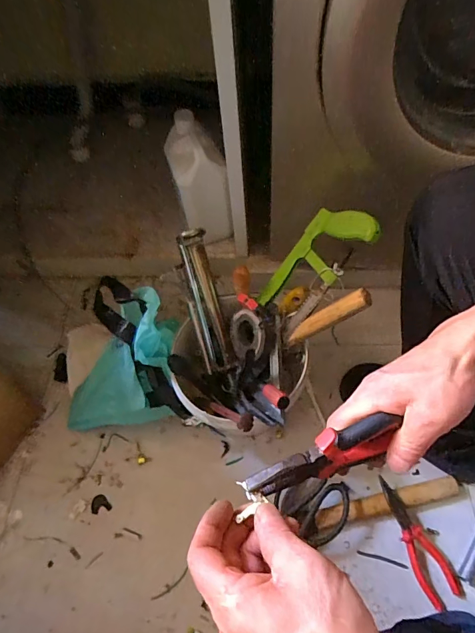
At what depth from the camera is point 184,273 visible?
2.173 ft

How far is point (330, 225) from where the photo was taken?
57.9 cm

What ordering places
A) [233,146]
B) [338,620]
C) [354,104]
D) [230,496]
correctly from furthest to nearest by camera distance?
1. [230,496]
2. [233,146]
3. [354,104]
4. [338,620]

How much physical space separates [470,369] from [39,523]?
0.706 m

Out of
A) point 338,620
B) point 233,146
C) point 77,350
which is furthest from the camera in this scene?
point 77,350

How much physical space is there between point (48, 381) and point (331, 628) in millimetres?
733

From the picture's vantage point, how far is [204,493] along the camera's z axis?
689 millimetres

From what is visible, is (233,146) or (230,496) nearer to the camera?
(233,146)

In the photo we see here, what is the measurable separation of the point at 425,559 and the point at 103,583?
516mm

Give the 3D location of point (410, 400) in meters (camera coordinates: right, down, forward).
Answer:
(0.132, 0.064, 0.293)

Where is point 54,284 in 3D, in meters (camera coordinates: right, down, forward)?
(-0.409, -0.071, 0.865)

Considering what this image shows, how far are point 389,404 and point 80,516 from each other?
1.975 ft

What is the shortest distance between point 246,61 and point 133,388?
1.672ft

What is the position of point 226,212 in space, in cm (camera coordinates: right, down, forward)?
(-2.3, -21.7, 79.4)

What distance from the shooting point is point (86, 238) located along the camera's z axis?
874 millimetres

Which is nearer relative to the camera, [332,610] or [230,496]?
[332,610]

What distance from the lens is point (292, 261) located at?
2.062 feet

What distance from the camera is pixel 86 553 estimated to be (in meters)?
0.639

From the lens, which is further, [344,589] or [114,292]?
[114,292]

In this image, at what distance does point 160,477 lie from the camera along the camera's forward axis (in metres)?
0.703

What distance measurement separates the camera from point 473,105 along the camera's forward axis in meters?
0.554

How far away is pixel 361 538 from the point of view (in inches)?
24.87

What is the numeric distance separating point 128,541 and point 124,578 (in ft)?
0.166
